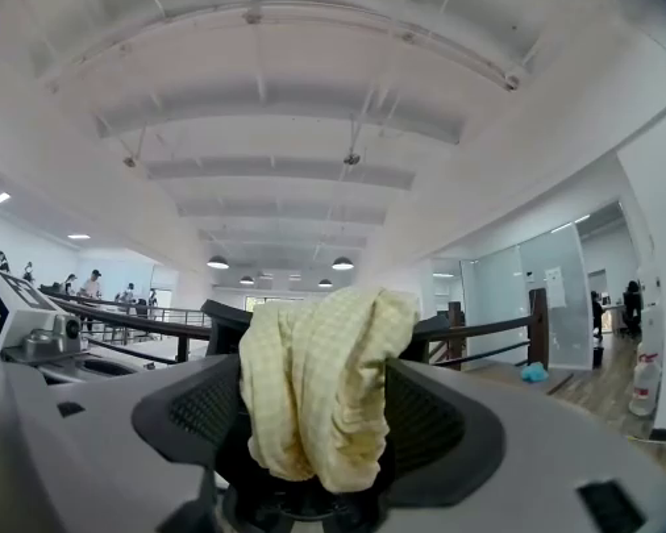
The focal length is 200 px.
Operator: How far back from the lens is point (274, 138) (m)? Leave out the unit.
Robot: 2.77
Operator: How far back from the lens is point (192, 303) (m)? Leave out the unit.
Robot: 5.56
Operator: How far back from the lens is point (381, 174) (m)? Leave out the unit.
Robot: 3.65
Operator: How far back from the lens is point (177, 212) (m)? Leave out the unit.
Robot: 4.28
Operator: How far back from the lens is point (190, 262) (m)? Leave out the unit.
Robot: 5.23
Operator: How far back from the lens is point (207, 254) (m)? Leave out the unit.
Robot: 5.97
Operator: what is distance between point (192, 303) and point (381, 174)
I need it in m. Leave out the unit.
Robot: 6.58
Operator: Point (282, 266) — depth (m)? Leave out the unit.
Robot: 6.47
